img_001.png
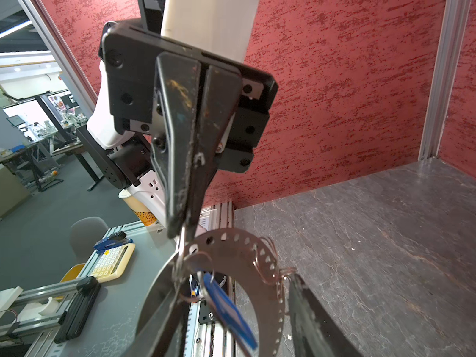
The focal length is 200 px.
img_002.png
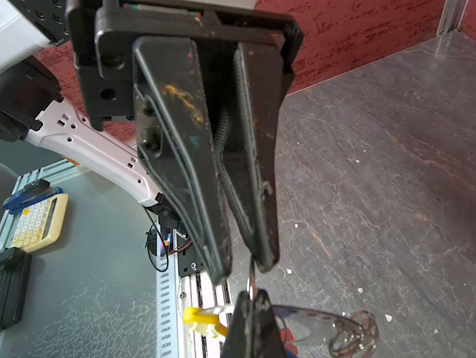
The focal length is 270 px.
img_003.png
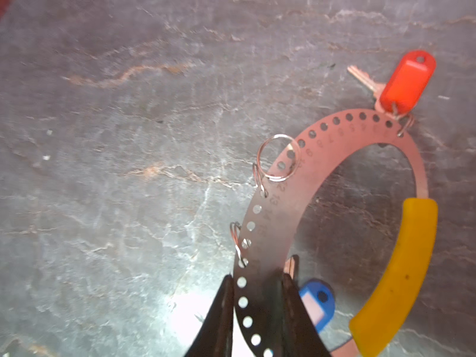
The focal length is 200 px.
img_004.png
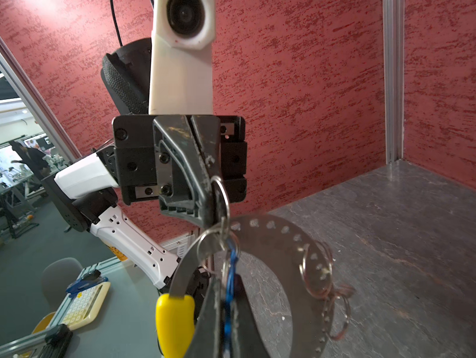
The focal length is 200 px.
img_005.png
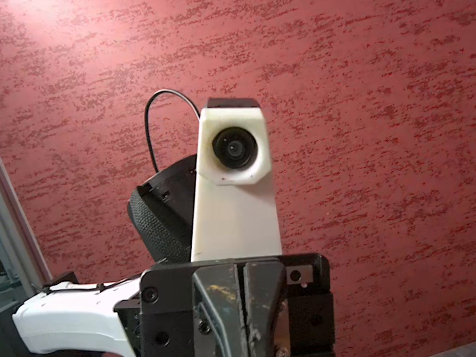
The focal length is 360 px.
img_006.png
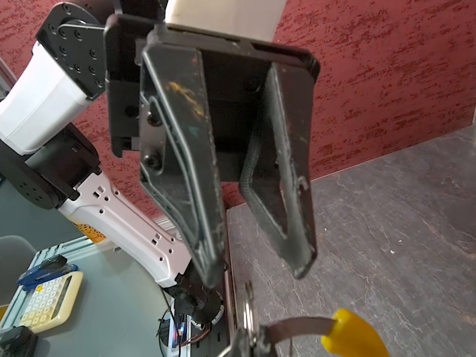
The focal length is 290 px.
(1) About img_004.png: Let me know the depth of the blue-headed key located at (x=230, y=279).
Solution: 8.5 centimeters
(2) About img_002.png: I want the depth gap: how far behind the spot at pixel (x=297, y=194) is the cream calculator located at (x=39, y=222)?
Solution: 13.5 centimeters
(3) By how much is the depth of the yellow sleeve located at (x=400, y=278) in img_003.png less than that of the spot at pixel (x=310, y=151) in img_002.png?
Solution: 50.3 centimeters
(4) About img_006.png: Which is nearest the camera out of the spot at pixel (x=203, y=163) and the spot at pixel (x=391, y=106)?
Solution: the spot at pixel (x=203, y=163)
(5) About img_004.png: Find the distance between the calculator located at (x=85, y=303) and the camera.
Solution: 61.9 centimeters
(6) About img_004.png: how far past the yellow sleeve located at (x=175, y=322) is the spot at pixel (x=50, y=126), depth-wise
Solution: 46.2 centimeters
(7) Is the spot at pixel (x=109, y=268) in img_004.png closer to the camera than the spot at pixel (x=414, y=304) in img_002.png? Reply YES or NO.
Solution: NO
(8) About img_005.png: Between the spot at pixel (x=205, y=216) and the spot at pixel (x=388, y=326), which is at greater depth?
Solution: the spot at pixel (x=388, y=326)
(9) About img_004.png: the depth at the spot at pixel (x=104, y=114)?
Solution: 57.5 centimeters
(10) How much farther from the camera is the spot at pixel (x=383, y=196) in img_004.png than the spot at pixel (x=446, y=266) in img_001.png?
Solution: 20.8 centimeters
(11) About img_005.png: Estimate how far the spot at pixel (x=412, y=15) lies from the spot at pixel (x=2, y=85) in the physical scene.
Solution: 70.0 centimeters
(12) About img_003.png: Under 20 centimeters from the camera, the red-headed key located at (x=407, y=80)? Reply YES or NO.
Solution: YES
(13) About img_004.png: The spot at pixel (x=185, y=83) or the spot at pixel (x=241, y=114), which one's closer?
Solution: the spot at pixel (x=185, y=83)
